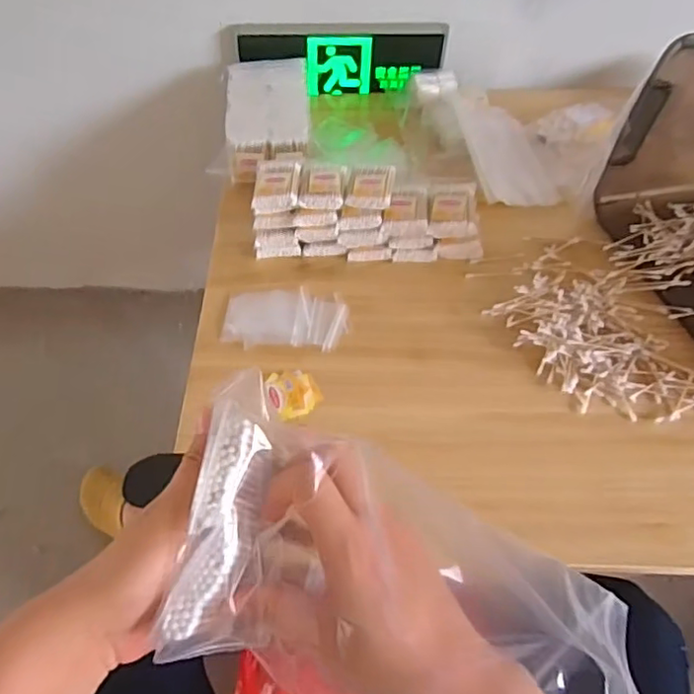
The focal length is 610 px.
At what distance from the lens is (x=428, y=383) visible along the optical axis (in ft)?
2.368

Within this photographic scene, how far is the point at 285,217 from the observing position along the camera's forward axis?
2.580ft

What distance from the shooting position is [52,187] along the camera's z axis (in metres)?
1.516

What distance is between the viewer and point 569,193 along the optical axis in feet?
2.904

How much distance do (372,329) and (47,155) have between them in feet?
3.910

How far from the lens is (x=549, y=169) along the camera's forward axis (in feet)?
2.995

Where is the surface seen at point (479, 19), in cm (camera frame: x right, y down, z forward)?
(21.3, -53.6, 101.2)

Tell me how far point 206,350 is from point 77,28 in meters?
1.168

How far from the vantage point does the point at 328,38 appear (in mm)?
977

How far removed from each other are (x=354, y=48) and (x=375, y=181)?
331 millimetres

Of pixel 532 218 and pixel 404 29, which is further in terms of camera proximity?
pixel 404 29

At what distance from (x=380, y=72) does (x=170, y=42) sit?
73.9cm

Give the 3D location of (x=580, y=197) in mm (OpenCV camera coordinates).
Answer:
(317, -204, 861)

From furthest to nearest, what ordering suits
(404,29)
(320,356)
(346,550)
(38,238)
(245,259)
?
(38,238) > (404,29) > (245,259) > (320,356) > (346,550)

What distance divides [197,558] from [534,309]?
22.13 inches

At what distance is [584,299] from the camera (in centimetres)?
73.8

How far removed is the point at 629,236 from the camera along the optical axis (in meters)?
0.829

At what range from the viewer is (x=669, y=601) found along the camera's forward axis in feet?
3.661

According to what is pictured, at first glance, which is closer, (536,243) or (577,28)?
(536,243)

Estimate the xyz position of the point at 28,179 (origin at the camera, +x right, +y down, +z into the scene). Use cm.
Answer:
(-81.4, -42.8, 149.9)

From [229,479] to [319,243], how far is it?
0.547 m

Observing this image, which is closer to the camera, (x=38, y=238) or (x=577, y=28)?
(x=577, y=28)

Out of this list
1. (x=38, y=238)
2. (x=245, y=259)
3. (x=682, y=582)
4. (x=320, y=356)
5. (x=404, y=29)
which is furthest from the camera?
(x=38, y=238)
